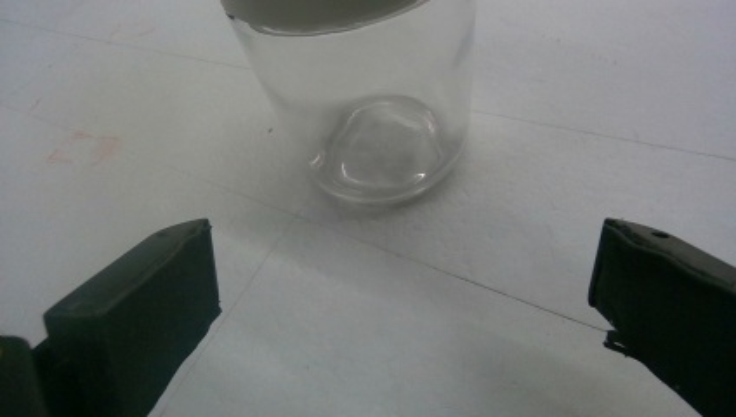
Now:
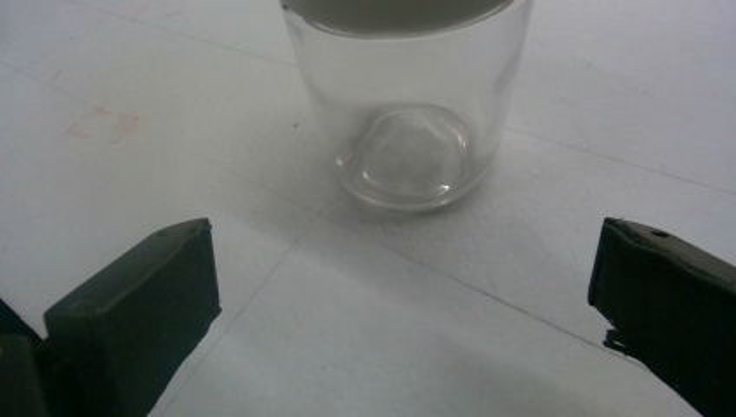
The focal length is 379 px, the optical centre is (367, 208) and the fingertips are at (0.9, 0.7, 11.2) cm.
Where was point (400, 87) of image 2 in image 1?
[361, 81]
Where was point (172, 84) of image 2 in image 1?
[148, 101]
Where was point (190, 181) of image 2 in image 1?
[169, 195]
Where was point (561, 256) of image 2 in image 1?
[538, 234]
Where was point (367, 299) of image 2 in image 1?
[347, 296]
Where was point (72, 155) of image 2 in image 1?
[54, 181]
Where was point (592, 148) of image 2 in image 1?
[565, 123]
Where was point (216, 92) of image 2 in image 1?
[191, 106]
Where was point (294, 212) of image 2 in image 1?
[272, 216]
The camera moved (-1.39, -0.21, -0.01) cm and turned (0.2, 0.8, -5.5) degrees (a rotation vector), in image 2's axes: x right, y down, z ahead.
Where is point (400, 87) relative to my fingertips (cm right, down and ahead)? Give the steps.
Match in image 1: (361, 81)
Lens distortion: small
Without the rotation = (361, 81) rotated by (-0.2, -0.8, 5.5) degrees = (368, 82)
Disparity in x = 368 - 400 = -32 px
Pixels from centre = 368 - 367 = 1 px
Depth = (focal length * move right - pixels from centre * move ahead) / disparity = (379 * (-1.39) - 1 * (-0.01)) / (-32) = (-526.81 - (-0.01)) / (-32) = -526.8 / (-32) = 16.5 cm
Right of the camera = (x - centre x) * depth / focal length = (400 - 367) * 16.5 / 379 = 1.4 cm
Down from the camera = (y - centre y) * depth / focal length = (87 - 208) * 16.5 / 379 = -5.3 cm
Offset = (right, down, depth) - fingertips = (1.4, -5.3, 16.5) - (0.9, 0.7, 11.2) = (0.5, -6.0, 5.3) cm
Would the fingertips close on that exact spot? no
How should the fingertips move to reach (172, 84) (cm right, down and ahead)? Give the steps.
Match in image 1: (148, 101)
Lens distortion: small
Without the rotation = (148, 101) rotated by (-0.2, -0.8, 5.5) degrees = (152, 81)
Disparity in x = 152 - 172 = -20 px
Pixels from centre = 152 - 367 = -215 px
Depth = (focal length * move right - pixels from centre * move ahead) / disparity = (379 * (-1.39) - (-215) * (-0.01)) / (-20) = (-526.81 - 2.15) / (-20) = -528.96 / (-20) = 26.4 cm
Right of the camera = (x - centre x) * depth / focal length = (172 - 367) * 26.4 / 379 = -13.6 cm
Down from the camera = (y - centre y) * depth / focal length = (84 - 208) * 26.4 / 379 = -8.6 cm
Offset = (right, down, depth) - fingertips = (-13.6, -8.6, 26.4) - (0.9, 0.7, 11.2) = (-14.5, -9.3, 15.2) cm
Would the fingertips close on that exact spot? no
